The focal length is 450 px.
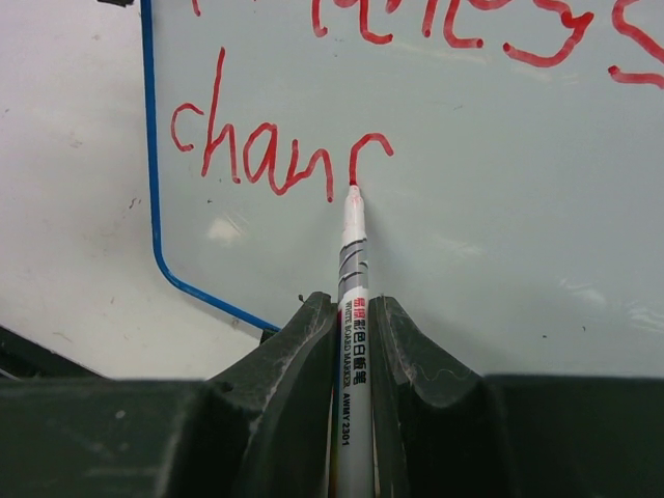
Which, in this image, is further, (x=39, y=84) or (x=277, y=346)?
(x=39, y=84)

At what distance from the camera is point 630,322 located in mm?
155

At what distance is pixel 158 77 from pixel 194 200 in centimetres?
6.2

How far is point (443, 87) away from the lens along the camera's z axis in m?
0.158

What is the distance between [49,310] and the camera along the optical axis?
30.7 cm

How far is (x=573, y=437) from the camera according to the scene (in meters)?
0.029

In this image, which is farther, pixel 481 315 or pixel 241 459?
pixel 481 315

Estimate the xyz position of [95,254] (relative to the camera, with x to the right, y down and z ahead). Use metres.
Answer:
(-0.162, 0.004, 0.319)

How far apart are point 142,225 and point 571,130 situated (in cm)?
27.8

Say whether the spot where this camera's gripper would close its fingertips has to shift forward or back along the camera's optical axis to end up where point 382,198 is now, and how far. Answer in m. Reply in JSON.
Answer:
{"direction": "forward", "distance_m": 0.037}

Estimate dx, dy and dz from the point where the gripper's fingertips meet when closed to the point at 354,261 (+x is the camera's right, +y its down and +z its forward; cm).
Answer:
(0.1, -1.4, 0.2)

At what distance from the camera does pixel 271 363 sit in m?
0.085

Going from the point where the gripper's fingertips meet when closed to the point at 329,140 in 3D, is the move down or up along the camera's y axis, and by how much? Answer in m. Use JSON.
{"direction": "up", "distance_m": 0.063}

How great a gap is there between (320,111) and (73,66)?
0.336 meters

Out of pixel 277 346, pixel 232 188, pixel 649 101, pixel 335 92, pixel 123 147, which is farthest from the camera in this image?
pixel 123 147

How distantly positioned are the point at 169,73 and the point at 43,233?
19.1cm

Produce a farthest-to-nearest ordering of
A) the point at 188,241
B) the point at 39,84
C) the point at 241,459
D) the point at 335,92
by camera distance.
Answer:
the point at 39,84 > the point at 188,241 > the point at 335,92 > the point at 241,459

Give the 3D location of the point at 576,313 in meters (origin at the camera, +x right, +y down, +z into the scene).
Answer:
(0.092, 0.024, 0.163)

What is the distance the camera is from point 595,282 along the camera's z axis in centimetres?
15.6

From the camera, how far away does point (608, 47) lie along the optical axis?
13.0 centimetres

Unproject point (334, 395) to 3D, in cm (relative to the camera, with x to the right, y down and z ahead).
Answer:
(0.1, 3.7, 11.3)

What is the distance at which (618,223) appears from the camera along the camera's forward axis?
14.5 cm

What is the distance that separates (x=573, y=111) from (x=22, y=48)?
0.493 m

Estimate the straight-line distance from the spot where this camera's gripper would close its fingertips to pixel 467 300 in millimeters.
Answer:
60

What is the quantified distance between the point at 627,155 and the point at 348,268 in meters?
0.097

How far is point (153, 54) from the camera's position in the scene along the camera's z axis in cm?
21.8

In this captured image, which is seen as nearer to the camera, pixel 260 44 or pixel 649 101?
pixel 649 101
